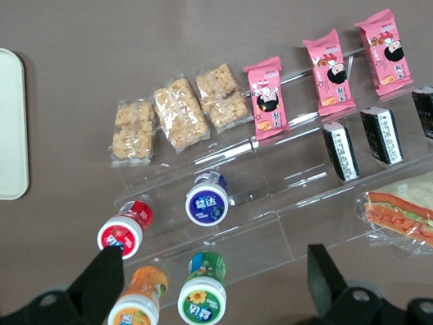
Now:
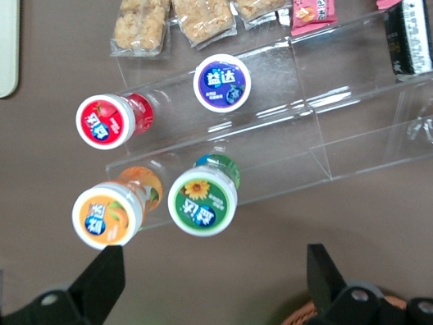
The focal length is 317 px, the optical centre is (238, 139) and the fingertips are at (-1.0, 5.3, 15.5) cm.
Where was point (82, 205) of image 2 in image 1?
[115, 316]
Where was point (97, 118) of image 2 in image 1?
[114, 238]
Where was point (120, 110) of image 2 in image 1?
[132, 230]
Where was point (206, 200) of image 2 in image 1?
[205, 303]
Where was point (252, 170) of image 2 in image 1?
[235, 259]
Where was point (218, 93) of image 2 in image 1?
[205, 214]
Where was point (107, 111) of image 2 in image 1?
[122, 232]
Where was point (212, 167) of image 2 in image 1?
[206, 276]
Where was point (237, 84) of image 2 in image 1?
[218, 206]
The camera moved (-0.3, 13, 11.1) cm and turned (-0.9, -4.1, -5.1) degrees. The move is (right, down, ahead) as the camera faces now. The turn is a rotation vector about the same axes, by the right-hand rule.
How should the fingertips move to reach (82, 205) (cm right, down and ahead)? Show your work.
In image 1: (115, 316)
Lens distortion: small
Corrected for the turn = (115, 316) rotated by (0.9, 4.1, 5.1) degrees = (127, 295)
Shift in y = 295 − 205 = 90 px
Pixels from centre = 295 − 139 = 156 px
Depth = (focal length × move down − pixels from centre × move ahead) / shift = (317 × 13 − 156 × 11.1) / 90 = (4121 − 1731.6) / 90 = 2389.4 / 90 = 26.5 cm
Right of the camera = (x − centre x) × depth / focal length = (82 − 238) × 26.5 / 317 = -13.0 cm
Down from the camera = (y − centre y) × depth / focal length = (205 − 139) × 26.5 / 317 = 5.5 cm
From the fingertips = (right, down, depth) − fingertips = (-13.0, 5.5, 26.5) − (-1.0, 5.3, 15.5) = (-12.0, 0.2, 11.0) cm
Between the fingers? no
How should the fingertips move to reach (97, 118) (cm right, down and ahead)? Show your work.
In image 1: (114, 238)
Lens distortion: small
Corrected for the turn = (114, 238) rotated by (0.9, 4.1, 5.1) degrees = (132, 220)
Shift in y = 220 − 118 = 102 px
Pixels from centre = 220 − 139 = 81 px
Depth = (focal length × move down − pixels from centre × move ahead) / shift = (317 × 13 − 81 × 11.1) / 102 = (4121 − 899.1) / 102 = 3221.9 / 102 = 31.6 cm
Right of the camera = (x − centre x) × depth / focal length = (97 − 238) × 31.6 / 317 = -14.1 cm
Down from the camera = (y − centre y) × depth / focal length = (118 − 139) × 31.6 / 317 = -2.1 cm
From the fingertips = (right, down, depth) − fingertips = (-14.1, -2.1, 31.6) − (-1.0, 5.3, 15.5) = (-13.1, -7.4, 16.1) cm
Between the fingers? no
